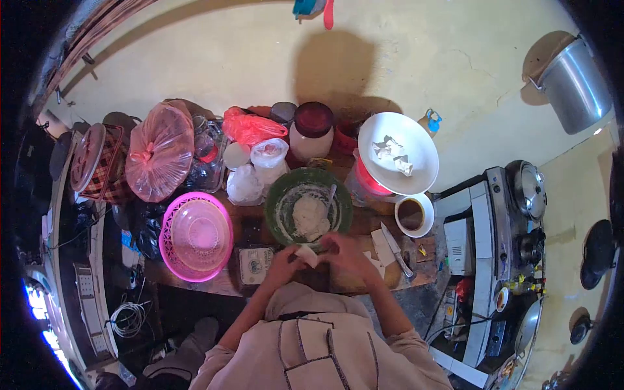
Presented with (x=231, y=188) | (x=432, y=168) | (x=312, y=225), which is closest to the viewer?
(x=432, y=168)

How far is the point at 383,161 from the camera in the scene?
1.382 feet

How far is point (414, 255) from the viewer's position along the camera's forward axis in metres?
0.609

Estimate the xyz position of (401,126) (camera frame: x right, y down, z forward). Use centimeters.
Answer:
(18.8, -16.2, 41.6)

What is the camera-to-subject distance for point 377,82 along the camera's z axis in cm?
49.5

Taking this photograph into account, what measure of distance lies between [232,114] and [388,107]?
50.5 centimetres

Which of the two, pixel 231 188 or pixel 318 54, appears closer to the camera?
pixel 318 54

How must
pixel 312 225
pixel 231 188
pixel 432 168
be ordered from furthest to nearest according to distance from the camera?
pixel 312 225
pixel 231 188
pixel 432 168

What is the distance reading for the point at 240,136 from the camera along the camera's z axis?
0.522 m

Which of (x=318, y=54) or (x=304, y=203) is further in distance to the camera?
(x=304, y=203)

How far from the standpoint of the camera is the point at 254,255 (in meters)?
0.530

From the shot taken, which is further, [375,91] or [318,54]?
[375,91]

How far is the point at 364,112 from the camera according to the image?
0.613 meters

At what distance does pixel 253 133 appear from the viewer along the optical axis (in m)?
0.506

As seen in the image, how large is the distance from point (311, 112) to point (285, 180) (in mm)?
210

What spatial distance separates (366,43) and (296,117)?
0.883 feet

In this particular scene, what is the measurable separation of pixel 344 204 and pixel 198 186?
1.668ft

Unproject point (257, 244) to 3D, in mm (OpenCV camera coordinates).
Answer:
(-190, 146, 572)

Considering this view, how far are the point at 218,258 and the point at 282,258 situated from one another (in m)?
0.242

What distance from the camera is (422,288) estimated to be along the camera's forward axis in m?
1.273

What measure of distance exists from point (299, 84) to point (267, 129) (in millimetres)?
170

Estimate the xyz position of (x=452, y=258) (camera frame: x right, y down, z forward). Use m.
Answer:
(1.100, 0.515, 1.344)

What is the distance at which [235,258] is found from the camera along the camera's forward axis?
0.528 meters
